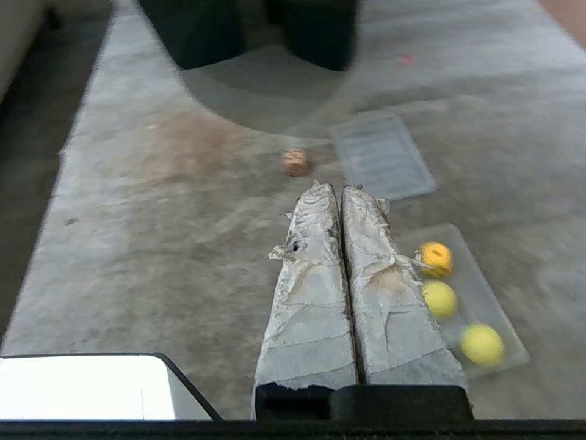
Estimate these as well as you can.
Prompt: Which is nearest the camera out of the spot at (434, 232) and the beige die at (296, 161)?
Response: spot at (434, 232)

